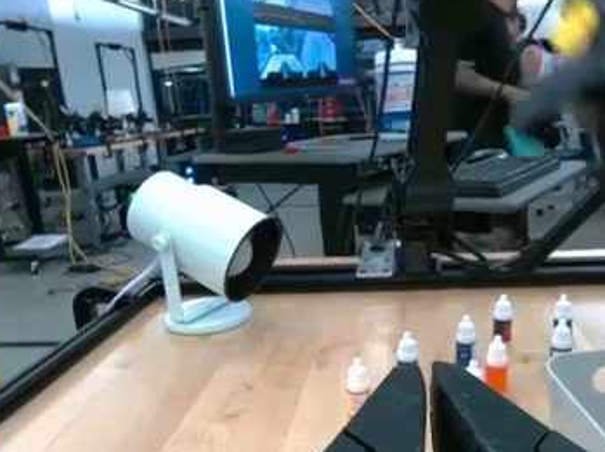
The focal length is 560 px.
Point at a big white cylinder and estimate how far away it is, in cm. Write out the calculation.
Location: (222, 236)
Opposite edges: (134, 195), (270, 269)
Apparent size = sqrt((270 - 134)**2 + (269 - 195)**2) = 155 px
Real size ~ 17.0 cm
Distance = focal length * real size / apparent size = 560 * 17.0 / 155 = 61.4 cm
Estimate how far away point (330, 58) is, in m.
1.429
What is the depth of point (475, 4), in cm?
58.8
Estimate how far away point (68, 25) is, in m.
4.077
